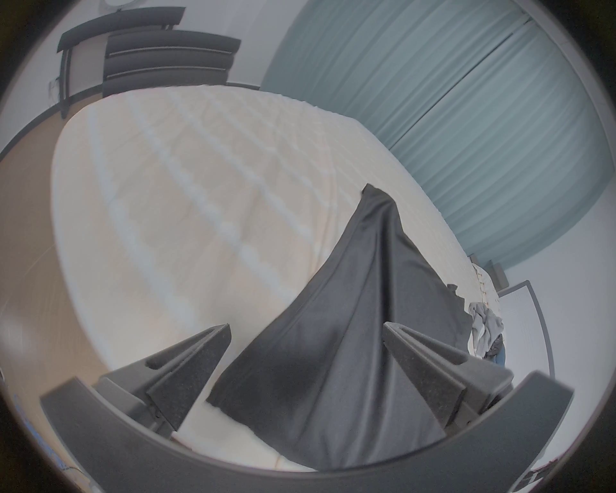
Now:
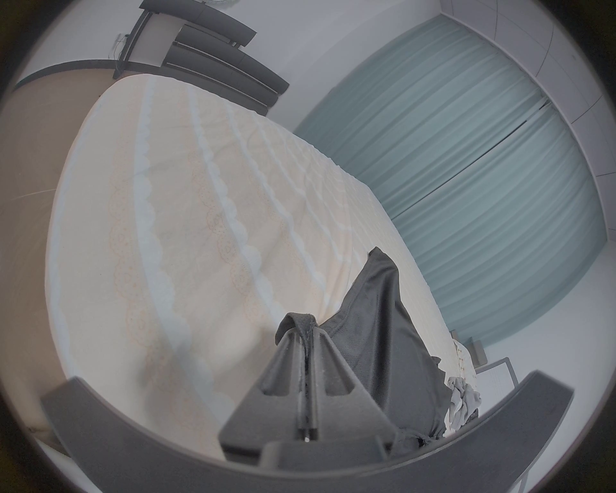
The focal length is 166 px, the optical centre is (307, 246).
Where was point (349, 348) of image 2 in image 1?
[345, 291]
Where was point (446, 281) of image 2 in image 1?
[458, 205]
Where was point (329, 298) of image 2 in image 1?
[320, 247]
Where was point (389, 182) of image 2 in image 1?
[379, 110]
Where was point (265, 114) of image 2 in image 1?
[222, 79]
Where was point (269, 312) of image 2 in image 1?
[258, 274]
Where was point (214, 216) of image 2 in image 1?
[187, 206]
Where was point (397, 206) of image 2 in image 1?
[394, 133]
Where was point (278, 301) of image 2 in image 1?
[265, 262]
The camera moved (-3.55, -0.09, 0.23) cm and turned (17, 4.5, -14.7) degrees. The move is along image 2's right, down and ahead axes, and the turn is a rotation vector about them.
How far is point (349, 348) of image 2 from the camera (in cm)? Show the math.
Match in image 1: (345, 291)
Lens distortion: too large to triangulate
Estimated depth ≈ 15.3 cm
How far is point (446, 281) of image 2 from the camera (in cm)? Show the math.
Match in image 1: (458, 205)
Lens distortion: too large to triangulate
Estimated depth ≈ 120.7 cm
